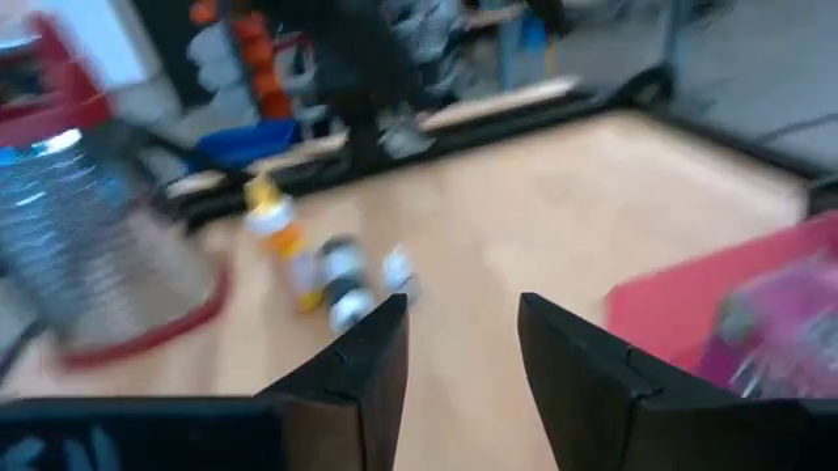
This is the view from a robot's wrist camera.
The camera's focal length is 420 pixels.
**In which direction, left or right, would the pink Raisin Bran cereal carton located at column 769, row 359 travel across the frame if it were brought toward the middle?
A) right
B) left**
B)

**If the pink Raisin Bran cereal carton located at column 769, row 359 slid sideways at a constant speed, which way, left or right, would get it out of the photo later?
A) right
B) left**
B)

